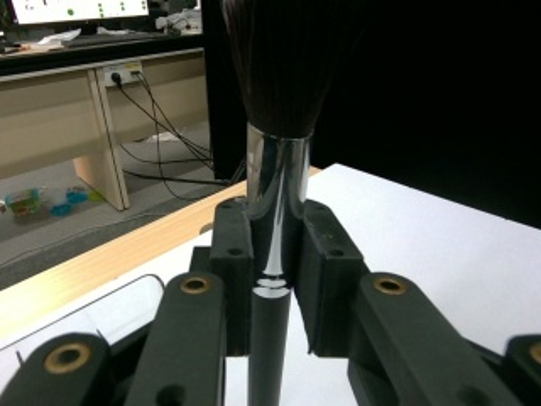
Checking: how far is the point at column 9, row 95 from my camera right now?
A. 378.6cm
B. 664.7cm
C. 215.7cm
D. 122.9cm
D
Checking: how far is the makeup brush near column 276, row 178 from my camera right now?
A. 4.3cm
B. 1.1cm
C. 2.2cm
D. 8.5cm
D
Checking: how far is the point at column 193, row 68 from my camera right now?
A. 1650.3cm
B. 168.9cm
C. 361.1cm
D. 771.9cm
B
